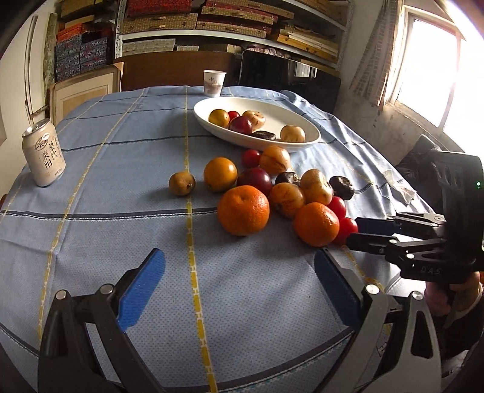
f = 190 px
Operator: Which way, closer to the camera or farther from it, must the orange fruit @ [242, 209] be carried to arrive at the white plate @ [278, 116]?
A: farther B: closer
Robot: A: farther
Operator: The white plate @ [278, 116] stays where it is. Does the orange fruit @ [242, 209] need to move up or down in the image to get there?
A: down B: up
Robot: B: up
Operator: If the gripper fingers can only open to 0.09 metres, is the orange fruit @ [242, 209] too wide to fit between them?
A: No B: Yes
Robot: A: No
